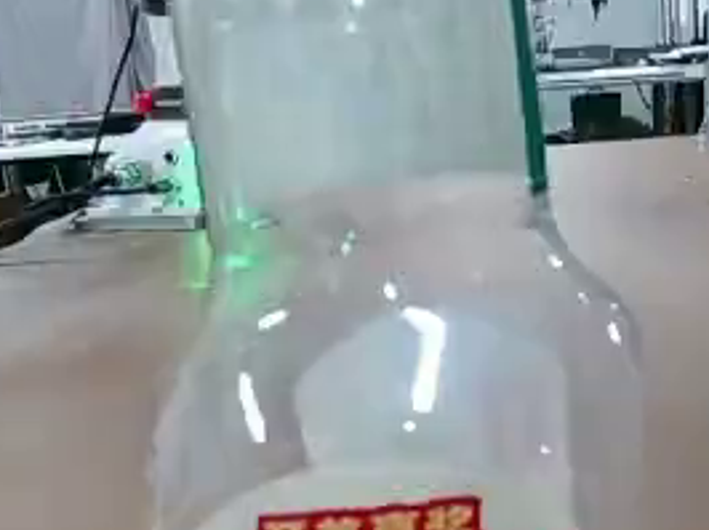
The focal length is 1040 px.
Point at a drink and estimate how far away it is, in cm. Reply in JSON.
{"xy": [398, 432], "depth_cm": 10.7}
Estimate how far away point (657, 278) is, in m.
0.738
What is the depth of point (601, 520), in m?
0.112
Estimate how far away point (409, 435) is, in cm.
10.7
